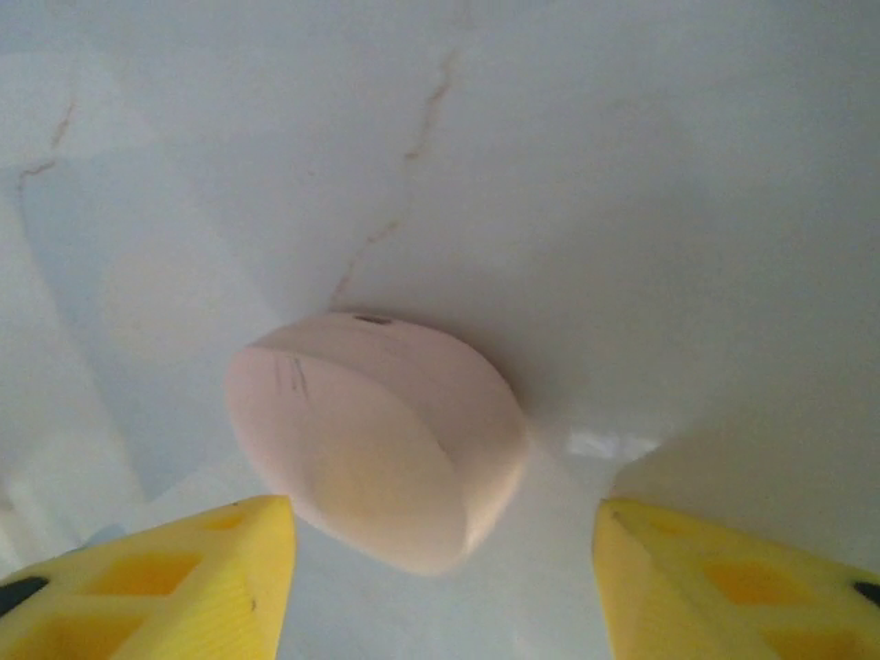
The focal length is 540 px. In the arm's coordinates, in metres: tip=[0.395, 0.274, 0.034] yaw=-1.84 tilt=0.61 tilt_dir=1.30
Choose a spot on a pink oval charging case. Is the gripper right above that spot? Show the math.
Pink oval charging case: pixel (380, 432)
Where the gripper would land: (445, 523)
Gap right in the picture ≈ -0.005 m
Gap up in the picture ≈ 0.023 m
Picture right, in the arm's axes = (cos(yaw), sin(yaw)) = (cos(-1.84), sin(-1.84)) = (-0.266, -0.964)
Picture up, in the arm's axes = (-sin(yaw), cos(yaw)) = (0.964, -0.266)
Move = gap right · picture right + gap up · picture up = -0.005 · (-0.266, -0.964) + 0.023 · (0.964, -0.266) = (0.024, -0.001) m
Goal = tip + move = (0.395, 0.274) + (0.024, -0.001) = (0.419, 0.273) m
Length of the move = √(0.024² + (-0.001)²) = 0.024 m
Lined up (within 0.02 m)? 0.024 ≥ 0.02, so no
